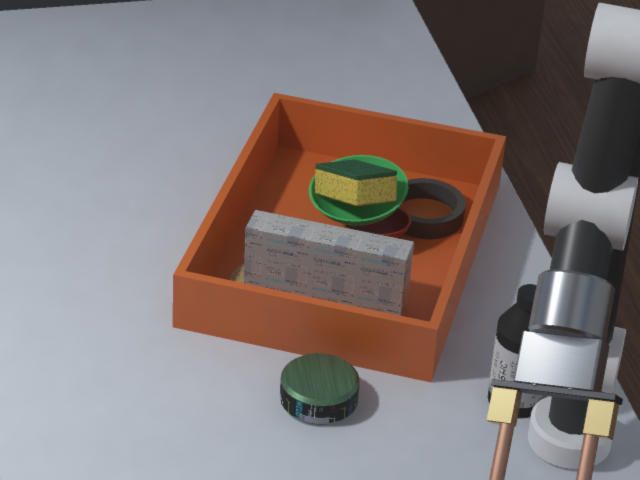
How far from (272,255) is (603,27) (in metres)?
0.628

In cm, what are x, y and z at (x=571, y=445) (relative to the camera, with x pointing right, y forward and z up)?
(26.1, 200.9, -21.3)

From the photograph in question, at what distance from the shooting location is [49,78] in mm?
2593

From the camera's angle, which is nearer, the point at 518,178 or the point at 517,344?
the point at 517,344

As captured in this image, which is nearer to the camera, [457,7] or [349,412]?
[349,412]

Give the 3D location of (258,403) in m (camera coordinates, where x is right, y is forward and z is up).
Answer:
(-0.066, 2.087, -0.176)

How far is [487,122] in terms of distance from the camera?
145.97 inches

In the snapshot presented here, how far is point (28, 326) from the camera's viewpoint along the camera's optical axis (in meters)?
2.172

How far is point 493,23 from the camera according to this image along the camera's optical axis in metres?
3.700

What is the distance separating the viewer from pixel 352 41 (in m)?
2.711

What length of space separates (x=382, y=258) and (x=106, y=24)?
745 millimetres

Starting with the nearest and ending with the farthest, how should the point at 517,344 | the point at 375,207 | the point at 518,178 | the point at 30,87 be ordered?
the point at 517,344 < the point at 375,207 < the point at 30,87 < the point at 518,178

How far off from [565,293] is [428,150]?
738 millimetres

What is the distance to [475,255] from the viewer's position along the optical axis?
232.1 centimetres

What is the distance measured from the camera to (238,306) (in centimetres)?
214.0

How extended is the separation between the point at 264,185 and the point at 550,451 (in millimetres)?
577

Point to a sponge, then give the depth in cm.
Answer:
(356,182), 222.8 cm

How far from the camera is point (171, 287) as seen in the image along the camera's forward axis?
2242 mm
